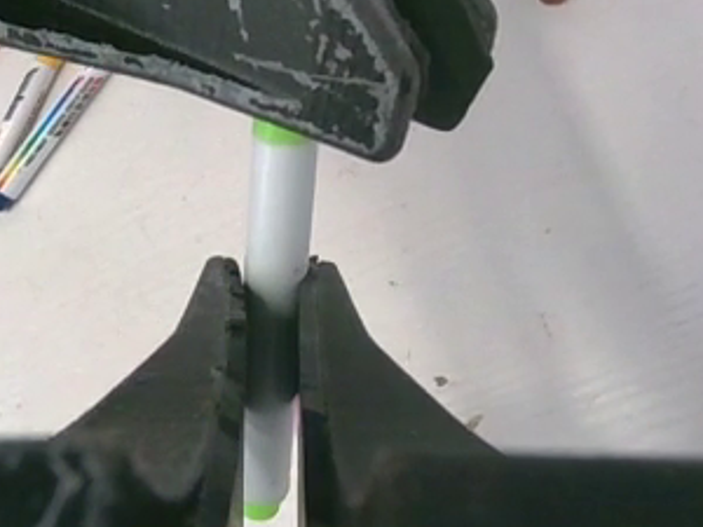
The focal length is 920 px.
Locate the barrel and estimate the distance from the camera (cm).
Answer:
(277, 204), 12.1 cm

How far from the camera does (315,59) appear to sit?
0.098 metres

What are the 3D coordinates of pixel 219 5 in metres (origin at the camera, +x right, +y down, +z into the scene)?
(-0.015, -0.029, 0.100)

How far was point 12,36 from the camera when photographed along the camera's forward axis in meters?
0.108

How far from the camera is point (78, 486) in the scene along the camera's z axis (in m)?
0.034

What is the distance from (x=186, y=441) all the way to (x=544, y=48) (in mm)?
254

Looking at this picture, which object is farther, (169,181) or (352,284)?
(169,181)

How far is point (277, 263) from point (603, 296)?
180 mm

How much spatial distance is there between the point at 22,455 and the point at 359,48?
68mm

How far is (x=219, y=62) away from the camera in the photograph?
0.104m

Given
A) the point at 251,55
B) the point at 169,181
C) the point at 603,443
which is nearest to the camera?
the point at 251,55

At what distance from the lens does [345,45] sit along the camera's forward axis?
95 millimetres

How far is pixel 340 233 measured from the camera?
313mm

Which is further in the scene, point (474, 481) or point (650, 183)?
point (650, 183)

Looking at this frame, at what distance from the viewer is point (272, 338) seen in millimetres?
130

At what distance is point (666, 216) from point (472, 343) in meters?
0.070

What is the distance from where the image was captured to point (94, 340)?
0.334 m

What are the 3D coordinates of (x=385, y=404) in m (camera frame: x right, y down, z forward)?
(0.003, 0.013, 0.091)
